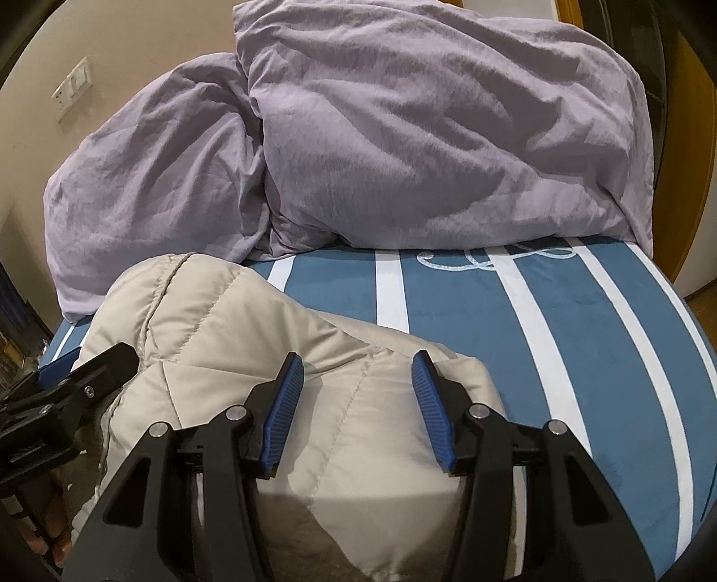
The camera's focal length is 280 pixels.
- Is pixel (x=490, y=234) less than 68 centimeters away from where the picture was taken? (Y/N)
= Y.
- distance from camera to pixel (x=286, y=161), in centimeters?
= 26.7
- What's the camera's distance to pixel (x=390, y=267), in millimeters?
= 305
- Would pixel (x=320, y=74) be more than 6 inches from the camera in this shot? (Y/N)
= Y.
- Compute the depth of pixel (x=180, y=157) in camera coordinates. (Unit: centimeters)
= 27.8
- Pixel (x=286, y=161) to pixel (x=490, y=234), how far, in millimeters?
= 236
